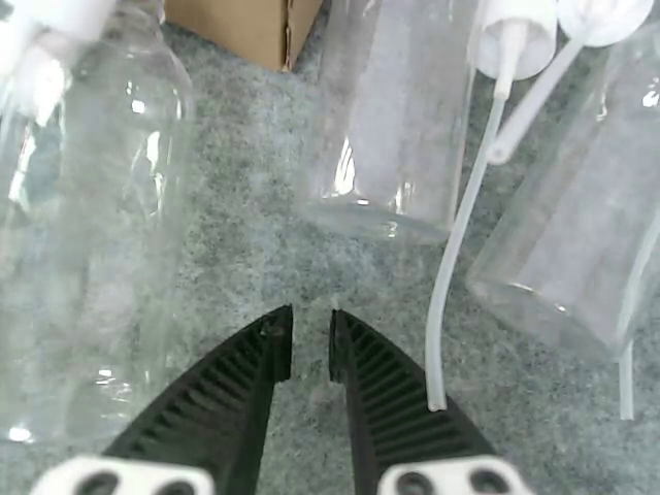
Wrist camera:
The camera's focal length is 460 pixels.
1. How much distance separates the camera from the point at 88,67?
5.7 inches.
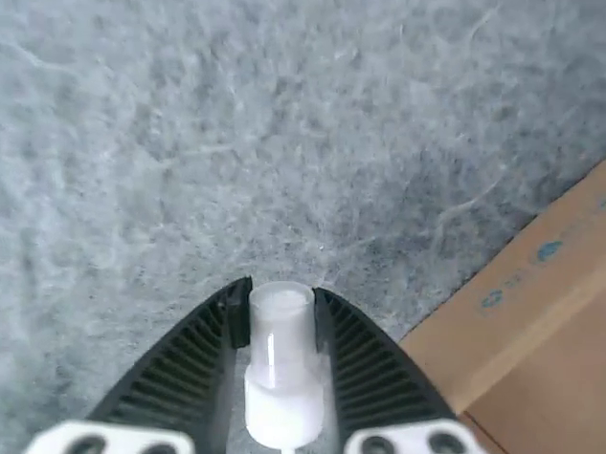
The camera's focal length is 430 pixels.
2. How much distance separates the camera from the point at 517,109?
6.2 inches.
